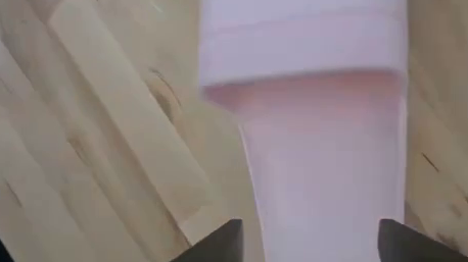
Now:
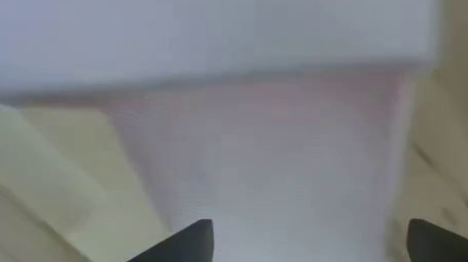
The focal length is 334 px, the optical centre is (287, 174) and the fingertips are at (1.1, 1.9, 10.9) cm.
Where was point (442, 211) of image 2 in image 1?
[450, 206]
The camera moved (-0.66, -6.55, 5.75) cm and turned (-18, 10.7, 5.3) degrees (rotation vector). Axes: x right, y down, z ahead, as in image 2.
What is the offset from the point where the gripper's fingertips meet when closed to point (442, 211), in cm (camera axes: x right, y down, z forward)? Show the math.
In image 1: (450, 206)
Lens distortion: small
Without the rotation = (450, 206) rotated by (18, -10.7, -5.3) degrees = (379, 89)
Disparity in y = 89 − 211 = -122 px
Pixels from centre = 89 − 174 = -85 px
Depth = (focal length × move down − pixels from centre × move ahead) / disparity = (334 × (-6.55) − (-85) × 5.75) / (-122) = (-2187.7 − (-488.75)) / (-122) = -1698.95 / (-122) = 13.9 cm
Right of the camera = (x − centre x) × depth / focal length = (442 − 287) × 13.9 / 334 = 6.5 cm
Down from the camera = (y − centre y) × depth / focal length = (211 − 174) × 13.9 / 334 = 1.5 cm
Offset = (right, down, depth) − fingertips = (6.5, 1.5, 13.9) − (1.1, 1.9, 10.9) = (5.4, -0.4, 3.0) cm
If I closed now, would that point be between the fingertips? no
